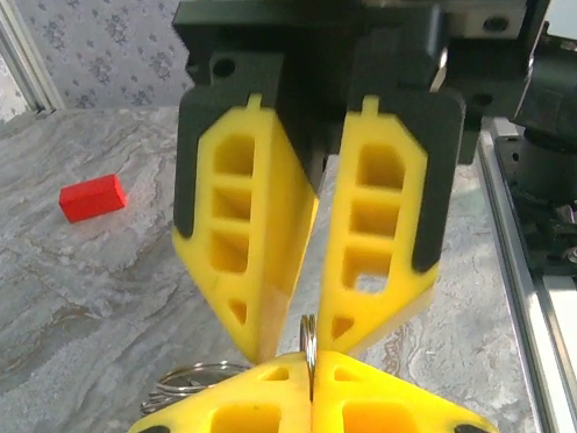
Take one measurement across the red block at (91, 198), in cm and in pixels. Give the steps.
Actual span ~ 3.7 cm
Opposite edges: (87, 182), (96, 215)
Apparent span = sqrt((96 - 87)**2 + (215 - 182)**2) = 34 px
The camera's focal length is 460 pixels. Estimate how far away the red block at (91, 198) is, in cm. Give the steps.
Depth = focal length * actual span / apparent span = 460 * 3.7 / 34 = 50.1 cm
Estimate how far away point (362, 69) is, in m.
0.104
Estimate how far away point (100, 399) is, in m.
0.318
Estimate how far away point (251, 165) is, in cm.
12.1
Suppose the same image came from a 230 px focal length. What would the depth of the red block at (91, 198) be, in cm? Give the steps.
Depth = focal length * actual span / apparent span = 230 * 3.7 / 34 = 25.0 cm
